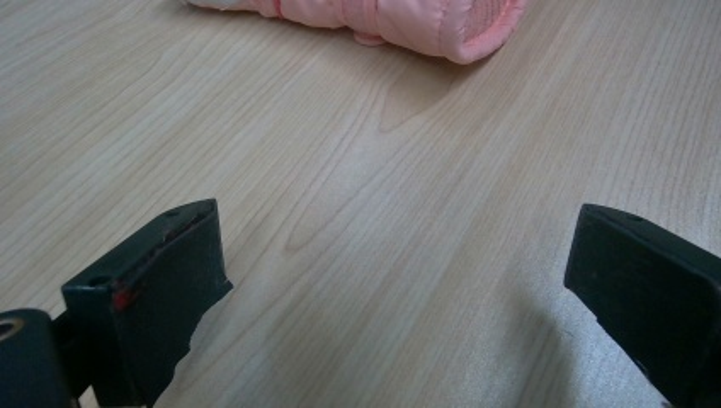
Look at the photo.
[INFO] camera depth of the point at (11, 228): 14.3 centimetres
[INFO] depth reading for the point at (556, 75): 15.2 centimetres
[INFO] the point at (312, 376) camera range: 10.2 centimetres
[INFO] lens-to-point at (524, 232) distance: 11.8 centimetres
[INFO] distance from the point at (11, 228) to the point at (80, 206): 2.7 centimetres
[INFO] the point at (80, 206) distance from lens: 14.4 centimetres
[INFO] the point at (473, 119) z distance from camera: 14.5 centimetres
[INFO] distance from the point at (33, 179) to the point at (524, 232): 19.6 centimetres
